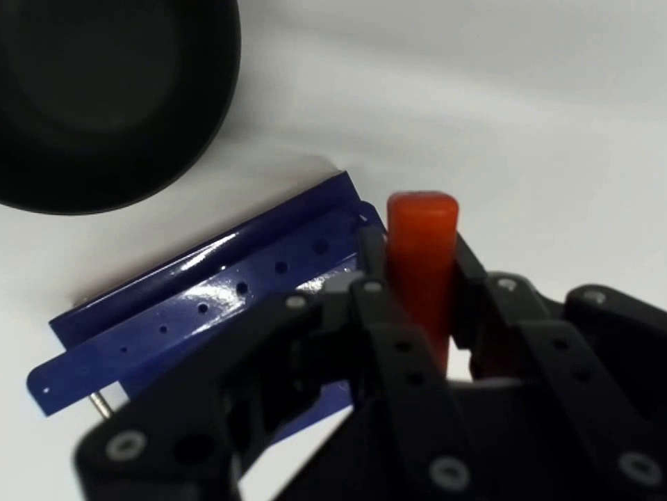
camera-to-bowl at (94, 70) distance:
0.30m
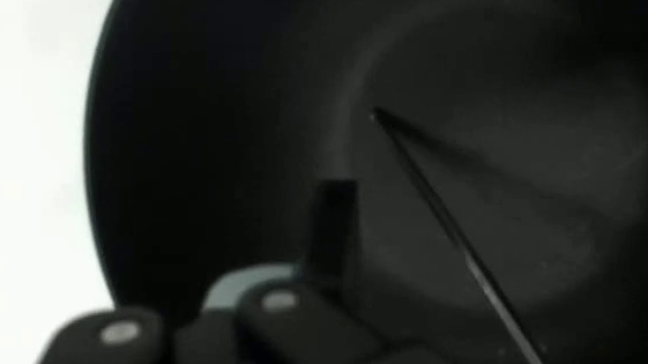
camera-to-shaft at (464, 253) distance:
0.24m
